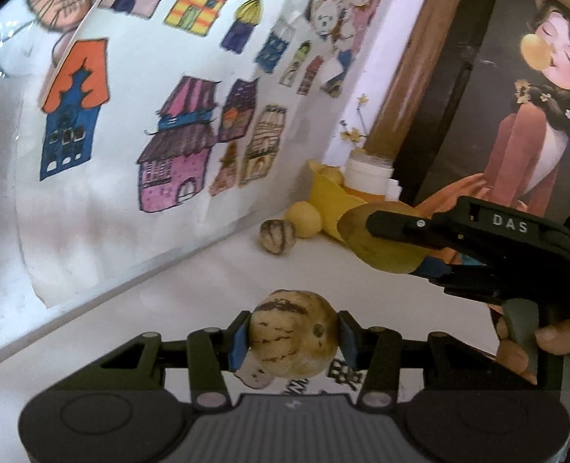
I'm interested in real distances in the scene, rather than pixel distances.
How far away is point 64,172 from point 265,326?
145 mm

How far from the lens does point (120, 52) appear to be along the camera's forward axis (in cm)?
11.6

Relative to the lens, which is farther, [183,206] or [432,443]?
[183,206]

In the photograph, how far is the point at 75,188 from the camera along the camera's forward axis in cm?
13.7

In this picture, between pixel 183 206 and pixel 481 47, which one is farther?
pixel 481 47

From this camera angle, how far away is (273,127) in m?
0.330

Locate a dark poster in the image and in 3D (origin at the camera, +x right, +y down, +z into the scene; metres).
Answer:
(519, 119), at (0.667, -0.339, 0.552)

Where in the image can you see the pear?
(360, 233)

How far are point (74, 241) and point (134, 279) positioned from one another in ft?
0.321

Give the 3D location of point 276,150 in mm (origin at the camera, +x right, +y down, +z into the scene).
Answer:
(-12, -108, 366)

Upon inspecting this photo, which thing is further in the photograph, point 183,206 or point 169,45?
point 183,206

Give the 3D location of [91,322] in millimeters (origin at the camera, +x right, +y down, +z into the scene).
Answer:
(-153, 68, 175)

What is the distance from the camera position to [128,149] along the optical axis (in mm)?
163

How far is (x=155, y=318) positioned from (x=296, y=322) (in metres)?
0.147

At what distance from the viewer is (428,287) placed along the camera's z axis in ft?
1.534

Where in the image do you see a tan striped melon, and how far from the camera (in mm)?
(291, 339), 119 mm

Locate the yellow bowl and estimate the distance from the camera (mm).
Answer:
[329,199], 450 mm

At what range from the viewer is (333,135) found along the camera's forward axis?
55.9 centimetres

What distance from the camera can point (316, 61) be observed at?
0.322 meters

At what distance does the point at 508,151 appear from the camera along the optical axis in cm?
59.6

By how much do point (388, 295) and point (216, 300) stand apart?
0.837ft
